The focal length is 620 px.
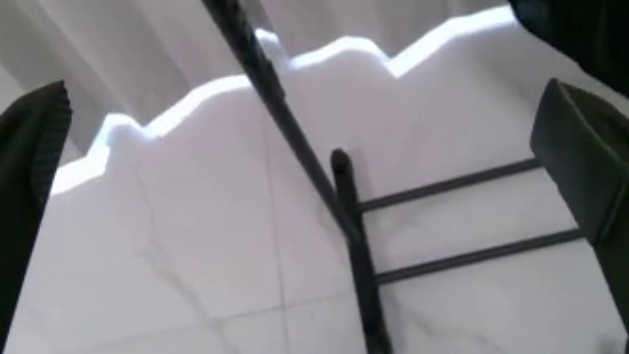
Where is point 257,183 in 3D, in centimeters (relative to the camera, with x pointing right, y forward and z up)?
(-11.7, 123.4, -1.3)

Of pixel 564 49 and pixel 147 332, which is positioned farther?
pixel 147 332

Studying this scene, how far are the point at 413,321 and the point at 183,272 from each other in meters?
0.435

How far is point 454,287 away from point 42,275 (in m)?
0.814

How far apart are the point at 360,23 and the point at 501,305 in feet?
2.000

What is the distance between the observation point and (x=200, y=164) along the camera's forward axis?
4.208 feet

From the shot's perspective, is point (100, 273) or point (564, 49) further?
point (100, 273)

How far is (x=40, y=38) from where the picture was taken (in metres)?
1.171

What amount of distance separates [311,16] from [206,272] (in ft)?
1.831

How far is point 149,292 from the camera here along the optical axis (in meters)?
1.169

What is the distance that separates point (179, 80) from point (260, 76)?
0.702m

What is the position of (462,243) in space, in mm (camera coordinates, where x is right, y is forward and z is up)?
(249, 1087, -112)

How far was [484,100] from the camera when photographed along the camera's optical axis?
3.934 feet

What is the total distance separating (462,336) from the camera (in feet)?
3.323

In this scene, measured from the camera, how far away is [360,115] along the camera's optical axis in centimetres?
124.9

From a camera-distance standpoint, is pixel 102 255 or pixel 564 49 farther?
pixel 102 255

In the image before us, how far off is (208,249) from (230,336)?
178 mm

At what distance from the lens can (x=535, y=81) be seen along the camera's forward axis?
3.906 feet

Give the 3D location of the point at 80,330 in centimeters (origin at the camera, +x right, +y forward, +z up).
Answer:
(-44.9, 115.8, -29.4)

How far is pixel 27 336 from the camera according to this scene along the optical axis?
1.173m

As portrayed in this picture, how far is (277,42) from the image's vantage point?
4.333 ft
